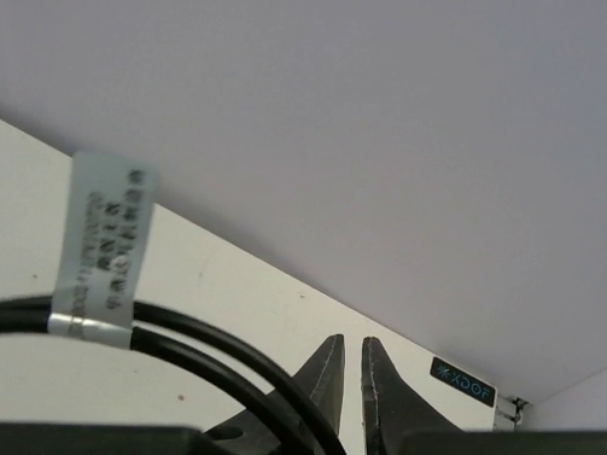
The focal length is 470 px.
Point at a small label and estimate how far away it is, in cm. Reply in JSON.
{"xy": [442, 371], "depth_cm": 68.4}
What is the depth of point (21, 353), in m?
0.469
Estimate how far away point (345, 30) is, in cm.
40.6
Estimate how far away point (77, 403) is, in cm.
46.7
